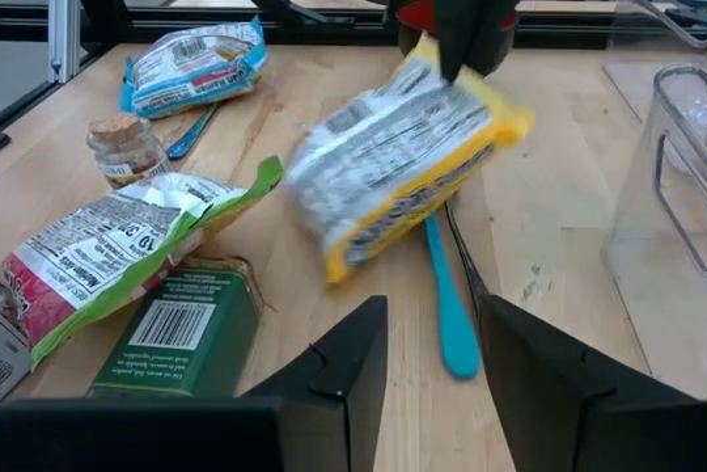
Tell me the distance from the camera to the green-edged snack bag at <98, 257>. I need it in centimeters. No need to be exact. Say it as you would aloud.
Eighteen centimetres
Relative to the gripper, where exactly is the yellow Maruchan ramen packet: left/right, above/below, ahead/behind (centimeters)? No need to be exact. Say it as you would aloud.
One centimetre left, one centimetre up, fifteen centimetres forward
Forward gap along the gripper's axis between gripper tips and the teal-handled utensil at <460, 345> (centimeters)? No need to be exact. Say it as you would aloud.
Nine centimetres
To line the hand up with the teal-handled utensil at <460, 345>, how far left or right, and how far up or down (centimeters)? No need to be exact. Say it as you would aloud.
Two centimetres right, seven centimetres down
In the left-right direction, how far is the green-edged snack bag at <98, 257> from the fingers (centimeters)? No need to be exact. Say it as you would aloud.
Thirteen centimetres left
